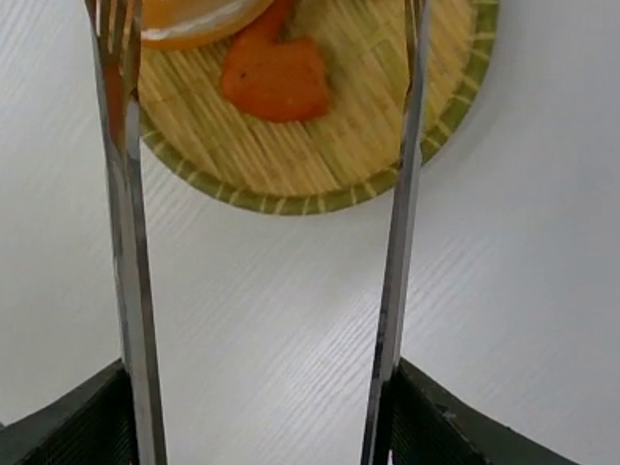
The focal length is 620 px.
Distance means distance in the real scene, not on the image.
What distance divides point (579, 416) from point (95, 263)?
0.27m

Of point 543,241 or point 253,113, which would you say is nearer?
point 253,113

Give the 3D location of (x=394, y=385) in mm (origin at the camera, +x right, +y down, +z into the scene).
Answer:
(19, 34, 139)

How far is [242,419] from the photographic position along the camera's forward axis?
1.092ft

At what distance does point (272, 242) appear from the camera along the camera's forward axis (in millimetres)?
318

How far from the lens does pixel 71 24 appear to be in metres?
0.31

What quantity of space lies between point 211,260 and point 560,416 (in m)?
0.20

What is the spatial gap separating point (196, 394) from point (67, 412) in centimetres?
23.8

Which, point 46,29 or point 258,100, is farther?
point 46,29

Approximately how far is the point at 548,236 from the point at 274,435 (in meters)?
0.18

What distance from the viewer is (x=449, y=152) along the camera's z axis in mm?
308

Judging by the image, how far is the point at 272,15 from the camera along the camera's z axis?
0.28 m

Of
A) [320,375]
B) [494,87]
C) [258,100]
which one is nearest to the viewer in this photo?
[258,100]

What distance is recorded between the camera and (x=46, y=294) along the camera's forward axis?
1.085ft

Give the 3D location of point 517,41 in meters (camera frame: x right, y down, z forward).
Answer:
(0.096, -0.087, 0.299)

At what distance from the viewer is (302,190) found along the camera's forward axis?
0.979ft

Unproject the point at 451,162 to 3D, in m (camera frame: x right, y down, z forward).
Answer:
(0.068, -0.033, 0.308)

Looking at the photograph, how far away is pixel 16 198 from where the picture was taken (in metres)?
0.33

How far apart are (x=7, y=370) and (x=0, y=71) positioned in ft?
0.54

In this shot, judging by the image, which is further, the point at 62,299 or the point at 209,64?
the point at 62,299

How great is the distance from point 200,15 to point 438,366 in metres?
0.20

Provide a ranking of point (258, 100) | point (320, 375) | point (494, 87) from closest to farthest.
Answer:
point (258, 100), point (494, 87), point (320, 375)

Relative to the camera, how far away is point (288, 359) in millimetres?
326
